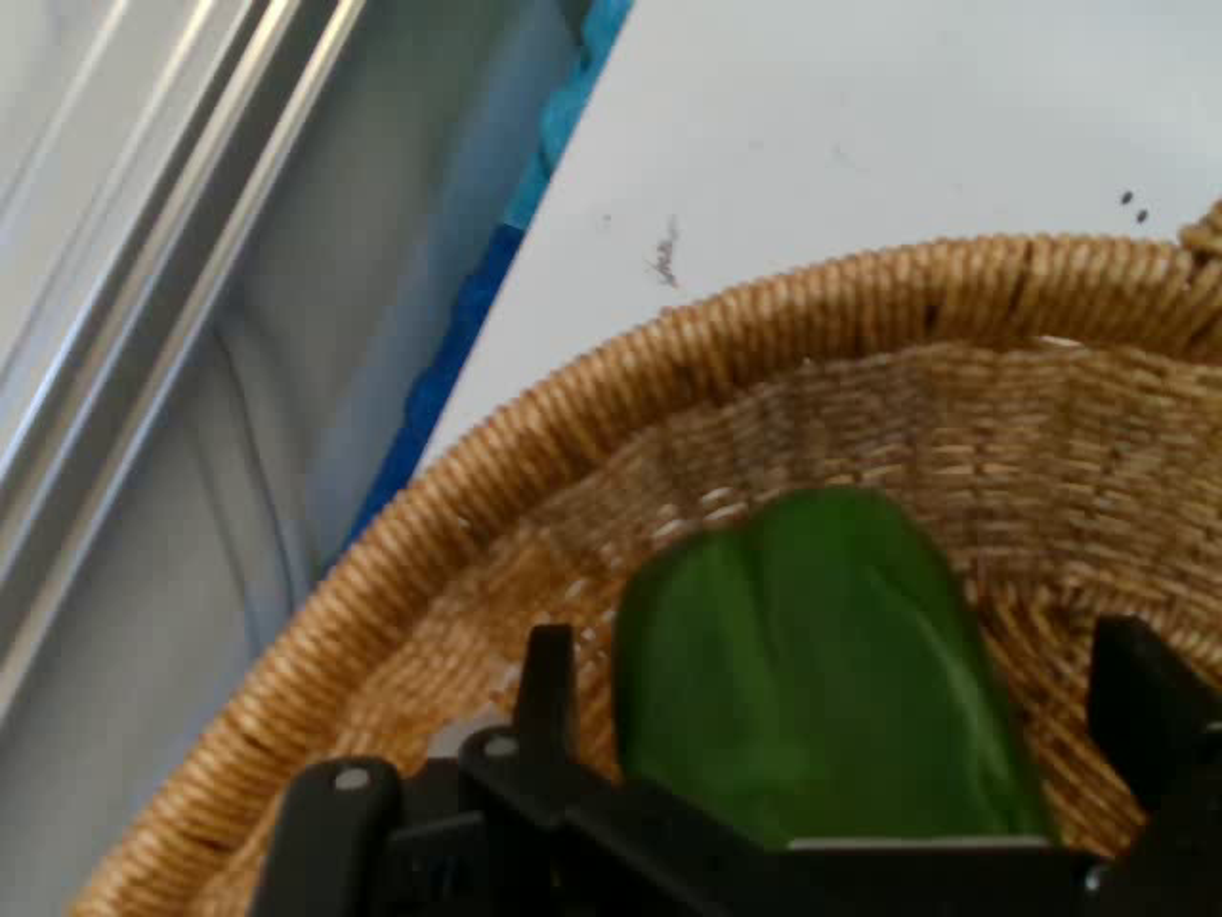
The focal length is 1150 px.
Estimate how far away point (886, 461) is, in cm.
22.2
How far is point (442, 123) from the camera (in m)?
0.630
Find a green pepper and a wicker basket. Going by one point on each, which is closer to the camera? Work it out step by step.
Green pepper: pixel (808, 688), depth ≈ 17.8 cm
Wicker basket: pixel (1024, 386), depth ≈ 20.6 cm
Comparison: 17.8 < 20.6
Closer: green pepper
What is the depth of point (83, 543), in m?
0.383
